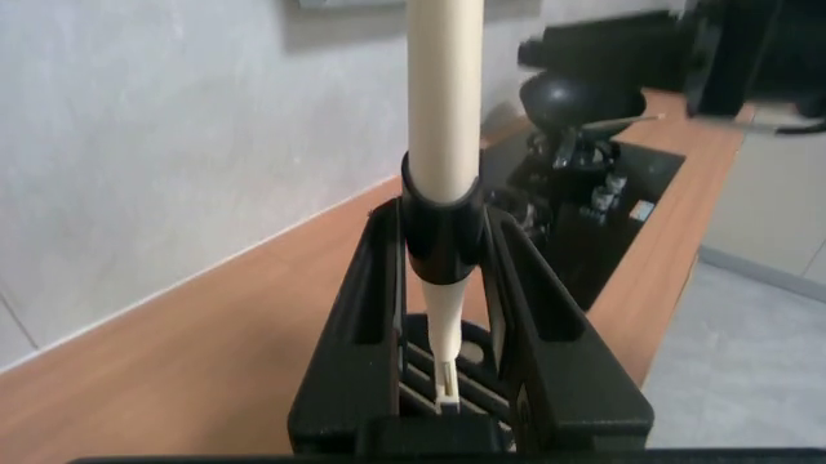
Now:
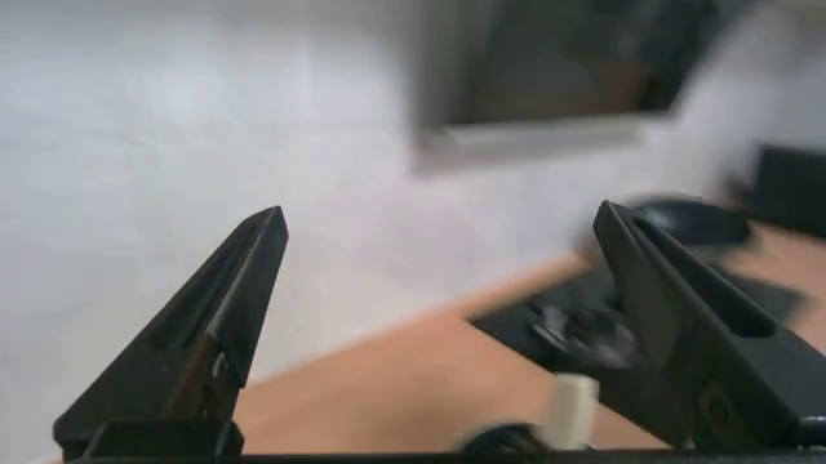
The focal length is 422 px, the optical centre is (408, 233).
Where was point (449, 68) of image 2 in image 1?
out of view
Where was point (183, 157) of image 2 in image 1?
out of view
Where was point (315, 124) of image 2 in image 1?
out of view
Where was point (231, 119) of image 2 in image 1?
out of view
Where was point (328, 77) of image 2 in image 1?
out of view
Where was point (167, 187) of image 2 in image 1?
out of view
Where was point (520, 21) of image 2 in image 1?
out of view
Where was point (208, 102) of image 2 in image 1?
out of view
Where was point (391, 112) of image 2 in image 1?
out of view
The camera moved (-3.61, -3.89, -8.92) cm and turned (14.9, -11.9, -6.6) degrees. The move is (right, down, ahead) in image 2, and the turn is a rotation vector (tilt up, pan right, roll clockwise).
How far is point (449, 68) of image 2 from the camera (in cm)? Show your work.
In image 1: out of view, so can't triangulate
Estimated depth ≈ 66.3 cm
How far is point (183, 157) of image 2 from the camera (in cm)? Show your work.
In image 1: out of view, so can't triangulate
Estimated depth ≈ 47.1 cm
